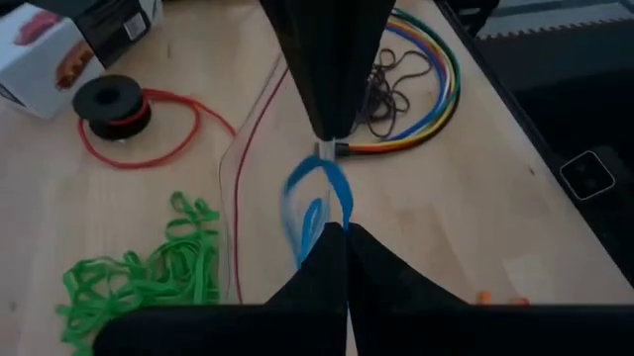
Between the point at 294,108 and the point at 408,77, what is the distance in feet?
0.536

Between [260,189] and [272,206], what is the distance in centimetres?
2.4

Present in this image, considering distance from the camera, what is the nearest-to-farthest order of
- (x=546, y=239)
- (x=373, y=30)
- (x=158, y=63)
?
1. (x=373, y=30)
2. (x=546, y=239)
3. (x=158, y=63)

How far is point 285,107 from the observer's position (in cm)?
39.3

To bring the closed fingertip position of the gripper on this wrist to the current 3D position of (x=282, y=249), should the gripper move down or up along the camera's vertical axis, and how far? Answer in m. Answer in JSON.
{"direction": "down", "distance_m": 0.047}

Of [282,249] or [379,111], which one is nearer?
[282,249]

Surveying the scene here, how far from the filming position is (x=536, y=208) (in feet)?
1.144

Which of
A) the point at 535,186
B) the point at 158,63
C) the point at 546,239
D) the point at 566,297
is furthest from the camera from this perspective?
the point at 158,63

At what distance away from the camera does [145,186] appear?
0.330 metres

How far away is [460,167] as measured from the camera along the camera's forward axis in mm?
367

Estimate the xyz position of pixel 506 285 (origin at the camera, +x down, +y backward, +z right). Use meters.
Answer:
(0.101, -0.306, 0.180)

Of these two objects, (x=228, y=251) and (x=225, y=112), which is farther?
(x=225, y=112)

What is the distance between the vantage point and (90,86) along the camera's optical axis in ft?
1.130

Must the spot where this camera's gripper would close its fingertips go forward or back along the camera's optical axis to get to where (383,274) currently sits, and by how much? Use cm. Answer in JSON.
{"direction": "back", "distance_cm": 4.0}

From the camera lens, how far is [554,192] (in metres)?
0.359

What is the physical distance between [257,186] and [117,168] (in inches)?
5.89

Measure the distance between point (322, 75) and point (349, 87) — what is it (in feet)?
0.036

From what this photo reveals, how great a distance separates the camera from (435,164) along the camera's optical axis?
0.367m

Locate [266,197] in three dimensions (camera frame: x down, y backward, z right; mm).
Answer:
(17, -333, -54)

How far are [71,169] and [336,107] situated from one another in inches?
13.64

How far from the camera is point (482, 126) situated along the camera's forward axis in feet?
1.309

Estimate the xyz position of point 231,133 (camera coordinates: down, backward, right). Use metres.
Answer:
(-0.054, -0.368, -0.101)

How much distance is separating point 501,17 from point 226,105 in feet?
6.124

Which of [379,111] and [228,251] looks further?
[379,111]

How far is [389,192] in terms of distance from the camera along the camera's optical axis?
34.6 centimetres

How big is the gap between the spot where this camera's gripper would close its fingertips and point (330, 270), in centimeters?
3.9

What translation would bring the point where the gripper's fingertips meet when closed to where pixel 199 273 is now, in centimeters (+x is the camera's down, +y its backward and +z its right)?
(6.1, -16.6, -11.3)
